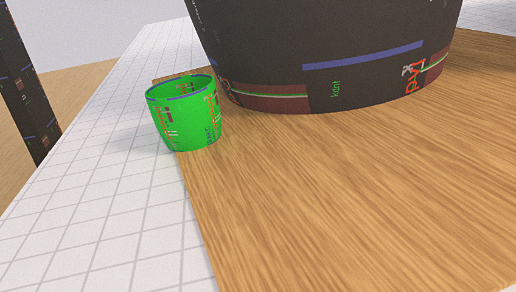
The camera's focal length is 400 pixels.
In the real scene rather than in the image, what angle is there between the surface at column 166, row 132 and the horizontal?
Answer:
83°
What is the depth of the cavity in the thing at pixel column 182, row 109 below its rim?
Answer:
4.1 cm
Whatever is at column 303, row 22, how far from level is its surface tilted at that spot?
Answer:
80°
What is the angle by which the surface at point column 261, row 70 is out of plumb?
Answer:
12°
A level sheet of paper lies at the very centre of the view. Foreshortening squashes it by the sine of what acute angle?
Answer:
26°
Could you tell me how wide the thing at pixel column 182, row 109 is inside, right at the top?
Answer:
4.9 cm
